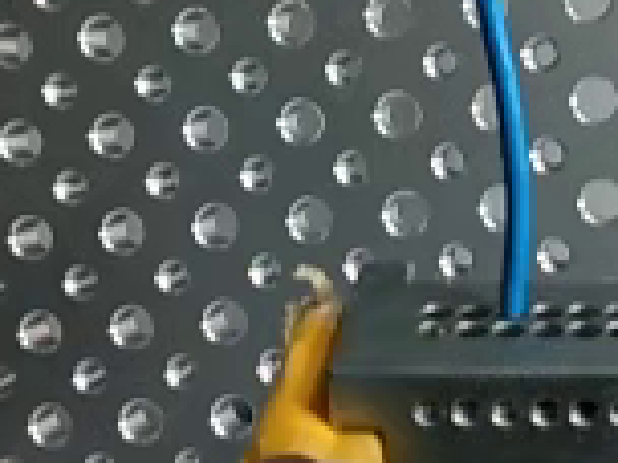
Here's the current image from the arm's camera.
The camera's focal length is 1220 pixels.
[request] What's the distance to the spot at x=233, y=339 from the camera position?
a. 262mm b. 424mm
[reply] a.
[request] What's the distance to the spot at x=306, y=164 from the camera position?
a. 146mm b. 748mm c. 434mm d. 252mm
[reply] d.
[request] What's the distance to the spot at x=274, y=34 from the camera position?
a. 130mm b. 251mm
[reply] b.
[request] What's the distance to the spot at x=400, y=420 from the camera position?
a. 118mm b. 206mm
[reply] a.
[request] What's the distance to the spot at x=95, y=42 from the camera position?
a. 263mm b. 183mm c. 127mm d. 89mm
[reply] a.
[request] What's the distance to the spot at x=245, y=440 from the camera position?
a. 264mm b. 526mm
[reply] a.
